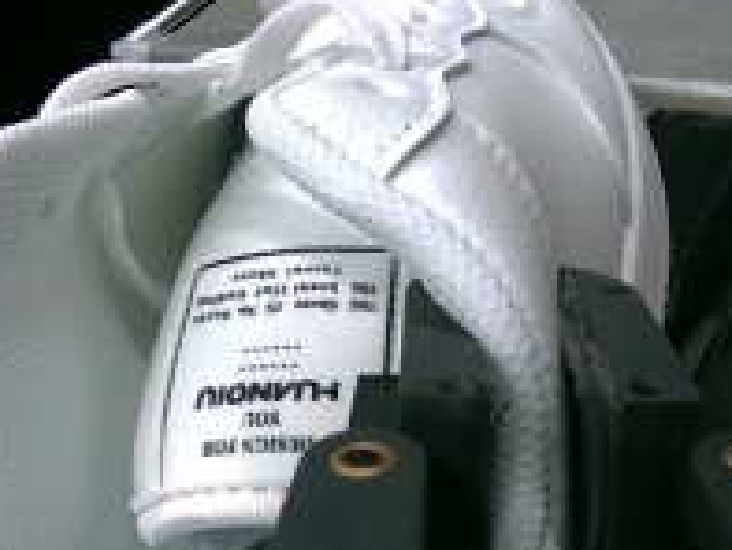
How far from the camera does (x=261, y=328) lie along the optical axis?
0.106 m

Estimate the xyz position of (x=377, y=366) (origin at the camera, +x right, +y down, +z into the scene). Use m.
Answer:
(0.002, 0.011, 0.098)

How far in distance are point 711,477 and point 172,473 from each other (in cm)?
6.1

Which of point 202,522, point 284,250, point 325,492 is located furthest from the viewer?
point 284,250

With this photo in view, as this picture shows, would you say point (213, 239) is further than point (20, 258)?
Yes

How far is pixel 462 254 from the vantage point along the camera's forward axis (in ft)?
0.295

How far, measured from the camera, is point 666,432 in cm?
7.1

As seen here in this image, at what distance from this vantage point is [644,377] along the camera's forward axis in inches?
2.95

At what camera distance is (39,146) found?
0.105m

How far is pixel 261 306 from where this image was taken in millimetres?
109

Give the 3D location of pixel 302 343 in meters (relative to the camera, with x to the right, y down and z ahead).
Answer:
(-0.008, 0.009, 0.102)

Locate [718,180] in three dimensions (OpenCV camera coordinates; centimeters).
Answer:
(18.4, -5.0, 40.5)

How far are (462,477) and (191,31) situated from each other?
403 millimetres

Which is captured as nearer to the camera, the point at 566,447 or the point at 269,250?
the point at 566,447

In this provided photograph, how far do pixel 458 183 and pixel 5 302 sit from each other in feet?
0.185

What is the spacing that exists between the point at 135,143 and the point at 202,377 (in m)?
0.042

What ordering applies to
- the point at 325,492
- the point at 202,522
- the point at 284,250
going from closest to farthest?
the point at 325,492 < the point at 202,522 < the point at 284,250

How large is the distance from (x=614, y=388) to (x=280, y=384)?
4.2 cm

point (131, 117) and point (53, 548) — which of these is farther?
point (131, 117)

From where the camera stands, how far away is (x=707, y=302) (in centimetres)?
37.3

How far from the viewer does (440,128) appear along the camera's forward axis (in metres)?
0.104

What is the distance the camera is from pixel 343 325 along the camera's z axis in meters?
0.103
